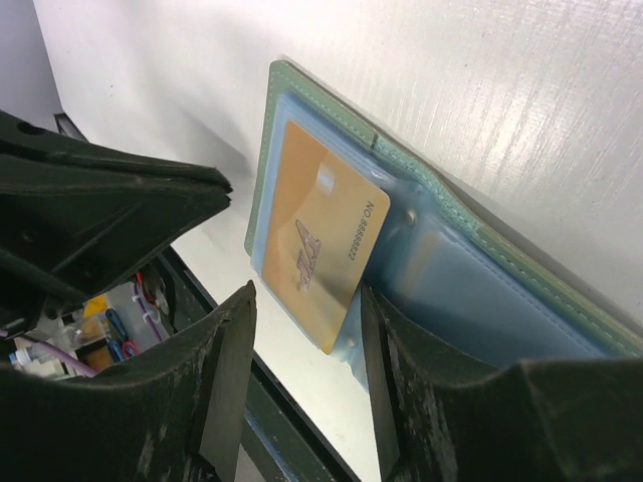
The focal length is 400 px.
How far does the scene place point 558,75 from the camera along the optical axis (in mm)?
84

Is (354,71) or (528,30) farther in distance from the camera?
(354,71)

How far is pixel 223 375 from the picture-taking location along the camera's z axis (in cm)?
10.0

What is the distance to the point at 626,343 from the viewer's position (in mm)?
87

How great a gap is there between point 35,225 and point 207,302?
0.630 ft

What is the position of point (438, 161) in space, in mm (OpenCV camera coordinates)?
(33, -24, 113)

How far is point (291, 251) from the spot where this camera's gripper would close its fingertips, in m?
0.03

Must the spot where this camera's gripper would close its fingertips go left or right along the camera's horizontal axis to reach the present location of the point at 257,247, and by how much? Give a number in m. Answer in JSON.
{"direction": "left", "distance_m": 0.026}

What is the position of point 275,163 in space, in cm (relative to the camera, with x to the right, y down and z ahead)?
(-2.0, -3.2, 16.0)

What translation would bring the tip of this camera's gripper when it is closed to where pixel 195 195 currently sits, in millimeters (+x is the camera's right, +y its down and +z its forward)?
(-50, -41, 24)

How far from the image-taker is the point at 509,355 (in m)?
0.10

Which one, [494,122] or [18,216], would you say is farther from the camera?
[18,216]

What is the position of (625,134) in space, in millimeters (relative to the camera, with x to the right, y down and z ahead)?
(61, -22, 78)

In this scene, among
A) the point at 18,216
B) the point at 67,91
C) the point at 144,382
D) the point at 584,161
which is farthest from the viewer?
the point at 67,91

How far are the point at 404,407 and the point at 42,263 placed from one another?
162mm

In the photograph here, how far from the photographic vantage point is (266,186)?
0.17 meters

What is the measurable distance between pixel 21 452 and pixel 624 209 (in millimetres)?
107

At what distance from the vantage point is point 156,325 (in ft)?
1.65

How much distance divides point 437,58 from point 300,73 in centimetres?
5.8

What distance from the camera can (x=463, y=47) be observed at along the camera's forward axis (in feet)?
0.32

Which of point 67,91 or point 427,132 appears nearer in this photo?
point 427,132

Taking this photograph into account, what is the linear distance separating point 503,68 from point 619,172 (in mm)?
34

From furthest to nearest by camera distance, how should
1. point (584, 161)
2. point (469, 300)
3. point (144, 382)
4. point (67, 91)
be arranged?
point (67, 91) > point (469, 300) > point (584, 161) > point (144, 382)

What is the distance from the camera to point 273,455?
0.32 m

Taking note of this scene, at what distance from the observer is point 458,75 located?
101 mm

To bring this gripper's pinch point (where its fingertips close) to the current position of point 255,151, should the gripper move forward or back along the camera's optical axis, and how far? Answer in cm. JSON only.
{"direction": "forward", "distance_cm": 3.7}

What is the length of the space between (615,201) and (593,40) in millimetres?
33
